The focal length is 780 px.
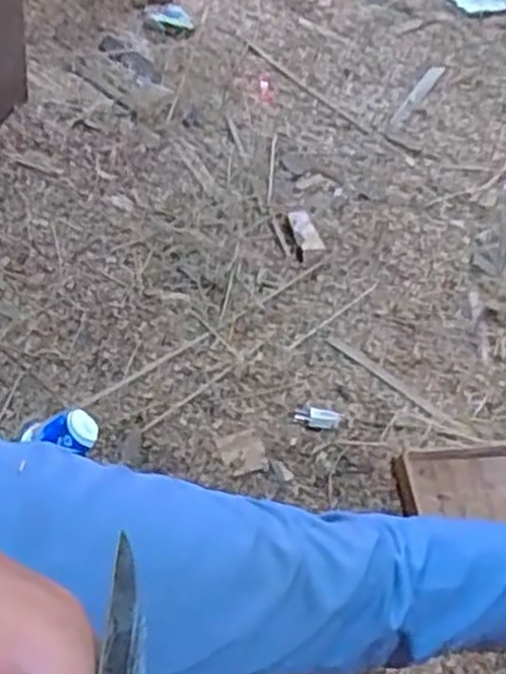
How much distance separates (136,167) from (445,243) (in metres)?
0.47

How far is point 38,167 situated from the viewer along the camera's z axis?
1.11m

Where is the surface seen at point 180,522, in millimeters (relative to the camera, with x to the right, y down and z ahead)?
(-55, 140, 576)

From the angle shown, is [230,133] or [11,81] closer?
[11,81]

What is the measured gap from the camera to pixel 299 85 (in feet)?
4.55

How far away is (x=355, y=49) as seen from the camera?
4.858ft

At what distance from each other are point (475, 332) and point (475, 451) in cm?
21.7

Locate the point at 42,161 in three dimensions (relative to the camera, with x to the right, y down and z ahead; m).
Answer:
(-0.297, -0.242, 1.119)

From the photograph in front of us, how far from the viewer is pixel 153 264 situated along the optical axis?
42.65 inches

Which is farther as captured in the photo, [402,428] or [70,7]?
[70,7]

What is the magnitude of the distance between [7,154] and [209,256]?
311 millimetres

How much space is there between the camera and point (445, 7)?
1.62 m

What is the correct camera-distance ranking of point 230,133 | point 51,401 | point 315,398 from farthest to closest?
1. point 230,133
2. point 315,398
3. point 51,401

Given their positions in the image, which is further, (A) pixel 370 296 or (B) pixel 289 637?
(A) pixel 370 296

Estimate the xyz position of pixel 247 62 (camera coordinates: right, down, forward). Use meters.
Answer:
(-0.015, -0.445, 1.382)

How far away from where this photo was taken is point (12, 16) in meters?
1.06

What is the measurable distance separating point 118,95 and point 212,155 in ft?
0.56

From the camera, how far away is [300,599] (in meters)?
0.57

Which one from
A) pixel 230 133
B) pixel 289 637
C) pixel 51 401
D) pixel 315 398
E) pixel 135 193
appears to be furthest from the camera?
pixel 230 133

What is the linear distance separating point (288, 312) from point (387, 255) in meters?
0.19

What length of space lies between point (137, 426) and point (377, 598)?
39.4 cm

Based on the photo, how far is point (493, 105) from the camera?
148.9 cm

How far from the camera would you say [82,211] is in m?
1.10
